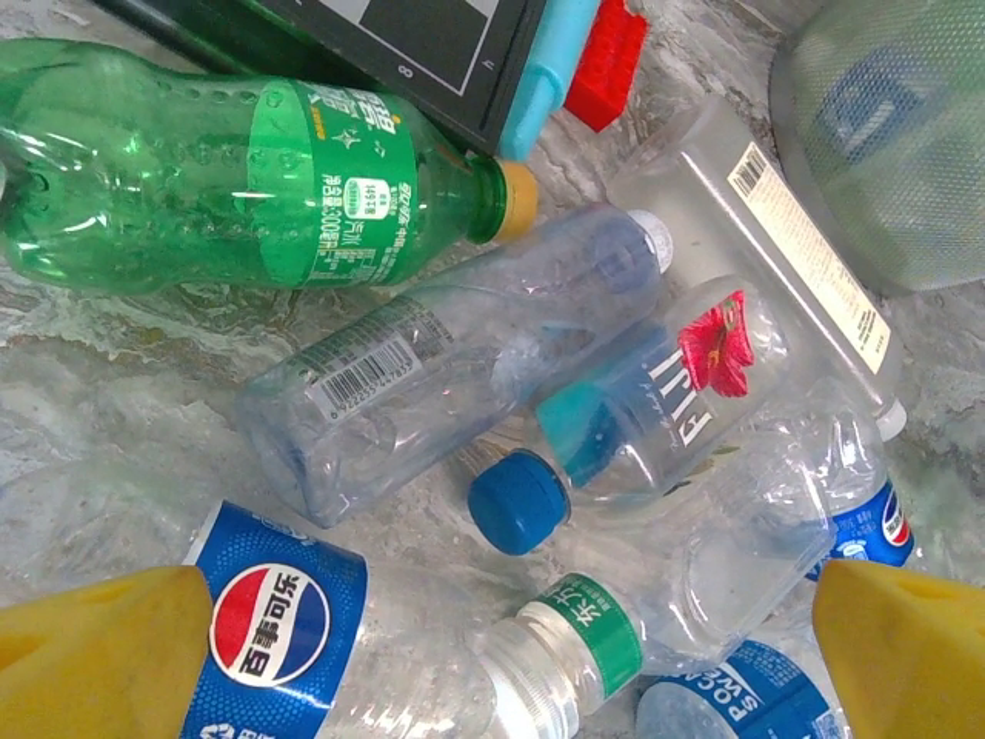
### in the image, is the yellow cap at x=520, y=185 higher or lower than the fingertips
higher

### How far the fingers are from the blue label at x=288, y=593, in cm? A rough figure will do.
about 7 cm

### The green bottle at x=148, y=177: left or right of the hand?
left

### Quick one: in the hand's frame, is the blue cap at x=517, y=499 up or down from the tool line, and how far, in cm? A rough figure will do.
5 cm down

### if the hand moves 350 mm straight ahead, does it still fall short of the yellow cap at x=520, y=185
no

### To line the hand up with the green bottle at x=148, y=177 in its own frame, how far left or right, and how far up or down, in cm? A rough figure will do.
8 cm to the left and 5 cm up

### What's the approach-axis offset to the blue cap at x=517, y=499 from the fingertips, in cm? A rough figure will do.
about 9 cm

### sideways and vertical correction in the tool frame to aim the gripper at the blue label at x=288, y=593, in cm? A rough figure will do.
5 cm to the left and 4 cm down

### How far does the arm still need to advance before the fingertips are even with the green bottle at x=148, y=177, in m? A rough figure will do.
about 0.08 m

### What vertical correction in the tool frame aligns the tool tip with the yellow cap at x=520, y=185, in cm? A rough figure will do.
4 cm up

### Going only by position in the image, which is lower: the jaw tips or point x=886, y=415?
the jaw tips

